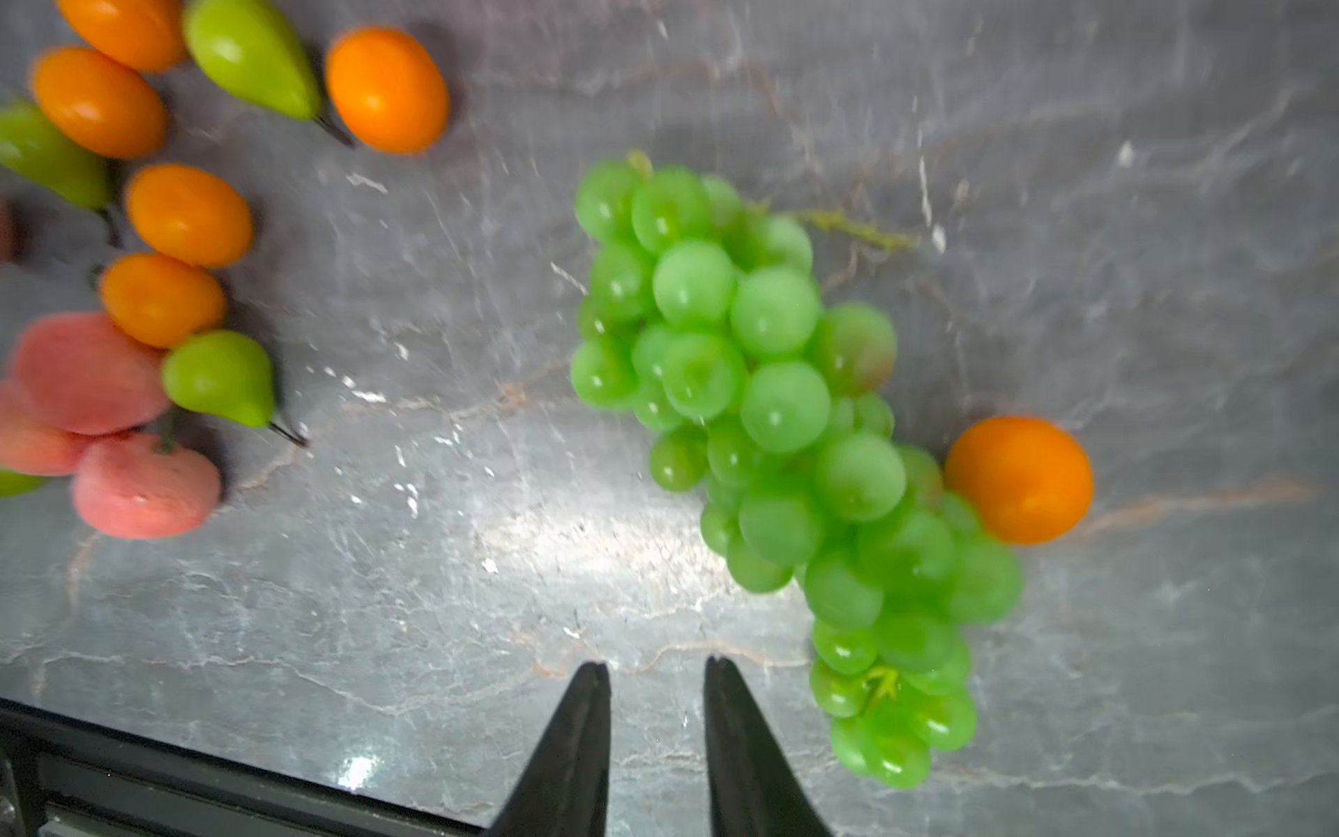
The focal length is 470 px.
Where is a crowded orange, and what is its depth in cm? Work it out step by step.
Location: (189, 213)
Edge pixels: (173, 257), (205, 172)
Apparent size = sqrt((205 - 173)^2 + (257 - 172)^2) = 91 px
Actual size: about 3.0 cm
Depth = focal length * actual size / apparent size = 470 * 3.0 / 91 = 15.5 cm
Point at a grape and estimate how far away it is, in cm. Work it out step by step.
Location: (761, 406)
Edge pixels: (740, 407), (831, 407)
Apparent size = 831 - 740 = 91 px
Actual size: about 1.8 cm
Depth = focal length * actual size / apparent size = 470 * 1.8 / 91 = 9.3 cm
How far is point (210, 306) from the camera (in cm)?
17.8
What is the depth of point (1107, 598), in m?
0.14
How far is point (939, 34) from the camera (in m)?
0.13
